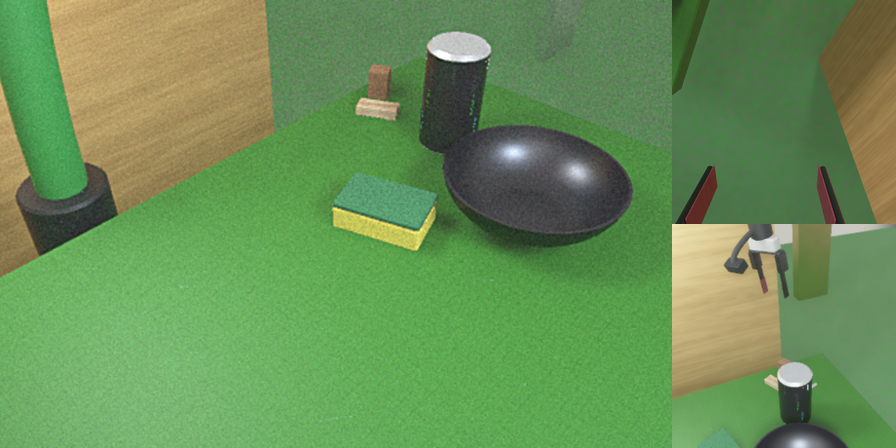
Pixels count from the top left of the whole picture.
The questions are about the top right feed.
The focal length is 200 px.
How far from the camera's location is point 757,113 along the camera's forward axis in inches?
53.82

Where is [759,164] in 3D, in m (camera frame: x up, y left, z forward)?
(-0.420, 0.194, 1.593)

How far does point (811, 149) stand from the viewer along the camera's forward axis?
58.56 inches

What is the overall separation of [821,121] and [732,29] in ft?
2.59

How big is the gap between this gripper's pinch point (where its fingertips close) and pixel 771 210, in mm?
1917

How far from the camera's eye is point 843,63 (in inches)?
29.61

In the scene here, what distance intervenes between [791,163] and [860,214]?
2.711 feet

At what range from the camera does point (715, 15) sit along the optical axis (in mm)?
1088

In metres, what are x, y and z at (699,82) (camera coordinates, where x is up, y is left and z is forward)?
(0.188, 0.544, 1.285)

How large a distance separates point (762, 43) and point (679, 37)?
96.0 centimetres

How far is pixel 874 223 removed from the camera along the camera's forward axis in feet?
6.05

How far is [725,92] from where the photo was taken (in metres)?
1.31

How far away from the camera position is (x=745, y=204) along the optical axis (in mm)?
1836

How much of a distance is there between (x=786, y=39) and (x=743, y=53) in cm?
26.8

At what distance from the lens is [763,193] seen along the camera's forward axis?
174.6 centimetres

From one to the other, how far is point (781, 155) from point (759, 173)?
274 millimetres

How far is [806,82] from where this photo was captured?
1.24 m

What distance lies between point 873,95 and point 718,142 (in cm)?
127.7

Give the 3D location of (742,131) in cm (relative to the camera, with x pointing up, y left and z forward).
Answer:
(-14.0, 29.8, 144.7)
